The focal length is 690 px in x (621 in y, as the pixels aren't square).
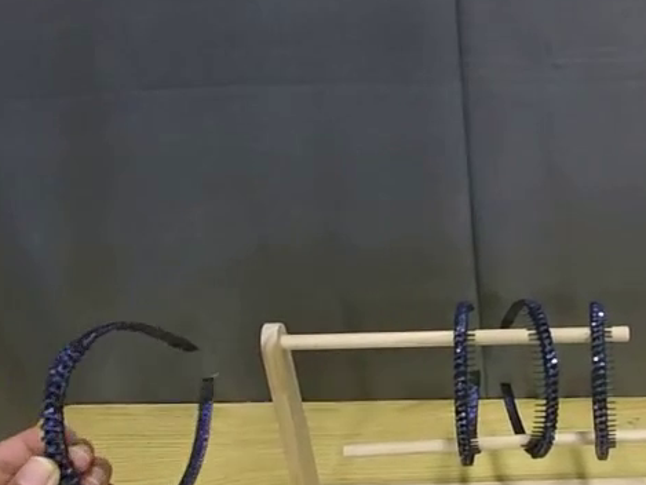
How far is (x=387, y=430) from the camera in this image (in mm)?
718

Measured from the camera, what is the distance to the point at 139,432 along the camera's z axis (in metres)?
0.763

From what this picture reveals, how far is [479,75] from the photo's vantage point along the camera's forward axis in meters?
0.541

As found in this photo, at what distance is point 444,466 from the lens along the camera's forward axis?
25.50 inches

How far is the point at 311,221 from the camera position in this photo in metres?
0.645

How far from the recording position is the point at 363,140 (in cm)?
59.3

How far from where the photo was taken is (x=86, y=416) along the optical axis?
79.7cm
